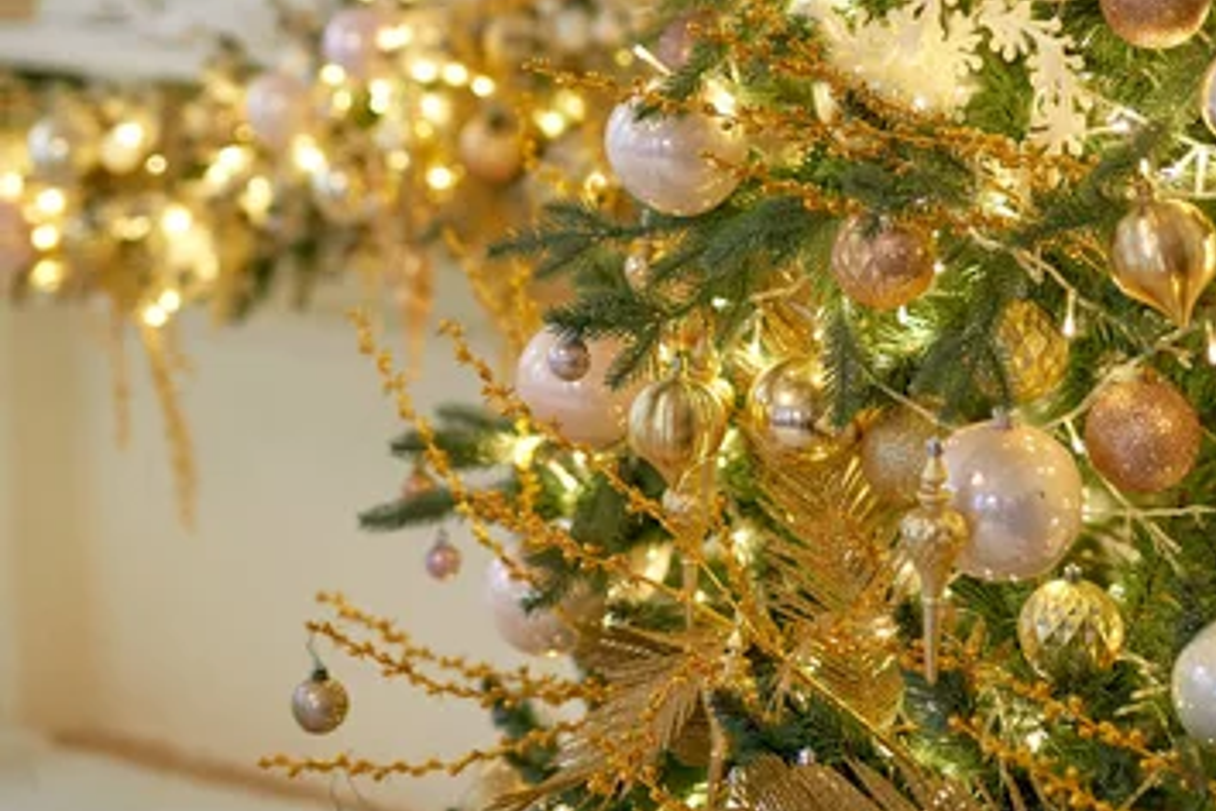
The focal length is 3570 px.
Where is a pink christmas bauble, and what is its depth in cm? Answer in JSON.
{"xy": [1015, 500], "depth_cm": 230.2}
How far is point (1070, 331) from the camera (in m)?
2.405
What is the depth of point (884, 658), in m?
2.444
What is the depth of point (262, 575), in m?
4.682
